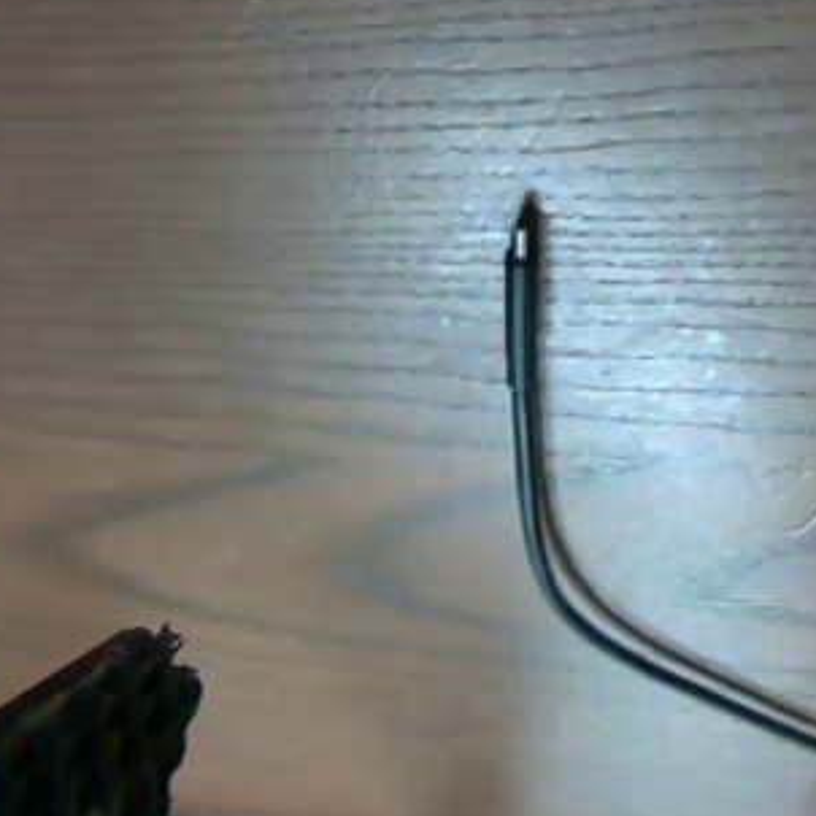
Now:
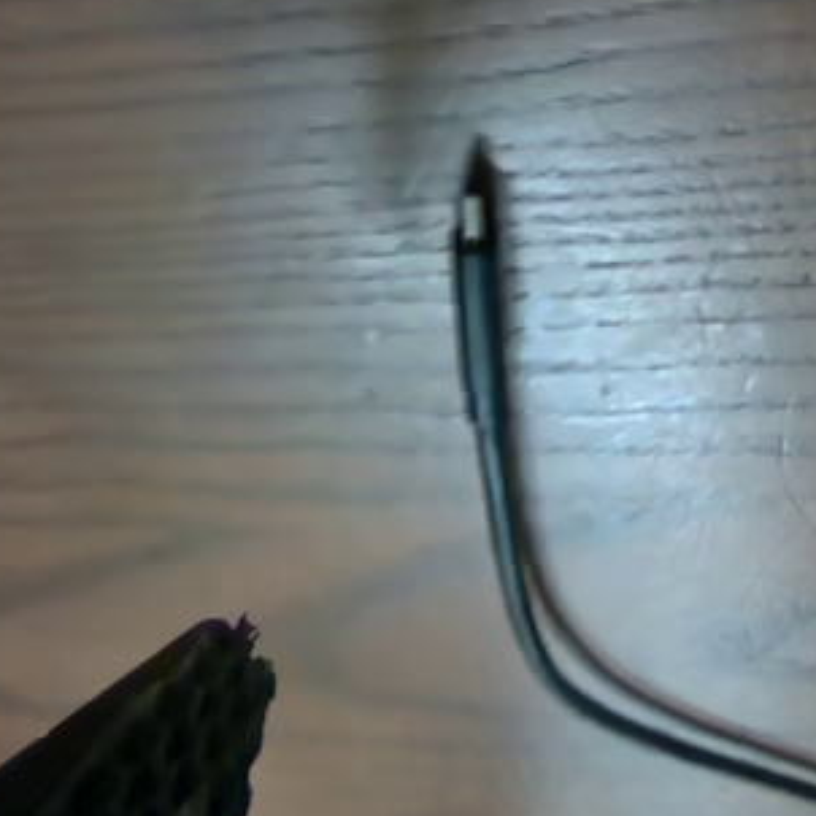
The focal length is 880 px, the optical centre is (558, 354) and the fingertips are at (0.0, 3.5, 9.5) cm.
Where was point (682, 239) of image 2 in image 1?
[664, 267]
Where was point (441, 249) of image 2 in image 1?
[499, 263]
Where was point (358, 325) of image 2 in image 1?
[435, 312]
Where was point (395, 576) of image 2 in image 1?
[441, 506]
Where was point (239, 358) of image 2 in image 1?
[345, 330]
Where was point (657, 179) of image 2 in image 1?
[648, 226]
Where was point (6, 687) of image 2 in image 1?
[129, 576]
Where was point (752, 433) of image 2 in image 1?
[711, 413]
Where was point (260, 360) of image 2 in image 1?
[358, 333]
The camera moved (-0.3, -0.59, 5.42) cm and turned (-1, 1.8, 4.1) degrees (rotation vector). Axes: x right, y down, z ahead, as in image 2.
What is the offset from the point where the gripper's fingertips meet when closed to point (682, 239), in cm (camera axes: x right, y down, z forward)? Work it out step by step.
In image 1: (664, 267)
Lens distortion: small
With the camera's turn undone = (664, 267) rotated by (1, -1.8, -4.1) degrees = (629, 245)
Parallax in x = 629 - 682 = -53 px
Pixels from centre = 629 - 558 = 71 px
Depth = (focal length × move right - pixels from centre × move ahead) / parallax = (880 × (-0.3) - 71 × 5.42) / (-53) = (-264 - 384.82) / (-53) = -648.82 / (-53) = 12.2 cm
Right of the camera = (x - centre x) × depth / focal length = (682 - 558) × 12.2 / 880 = 1.7 cm
Down from the camera = (y - centre y) × depth / focal length = (239 - 354) × 12.2 / 880 = -1.6 cm
From the fingertips = (right, down, depth) - fingertips = (1.7, -1.6, 12.2) - (0.0, 3.5, 9.5) = (1.7, -5.1, 2.7) cm
If I closed now, would that point be between the fingertips? no
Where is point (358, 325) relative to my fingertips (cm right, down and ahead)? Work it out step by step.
In image 1: (435, 312)
Lens distortion: small
With the camera's turn undone = (435, 312) rotated by (1, -1.8, -4.1) degrees = (403, 306)
Parallax in x = 403 - 358 = 45 px
Pixels from centre = 403 - 558 = -155 px
Depth = (focal length × move right - pixels from centre × move ahead) / parallax = (880 × (-0.3) - (-155) × 5.42) / 45 = (-264 - (-840.1)) / 45 = 576.1 / 45 = 12.8 cm
Right of the camera = (x - centre x) × depth / focal length = (358 - 558) × 12.8 / 880 = -2.9 cm
Down from the camera = (y - centre y) × depth / focal length = (325 - 354) × 12.8 / 880 = -0.4 cm
From the fingertips = (right, down, depth) - fingertips = (-2.9, -0.4, 12.8) - (0.0, 3.5, 9.5) = (-2.9, -3.9, 3.3) cm
If I closed now, would that point be between the fingertips? no
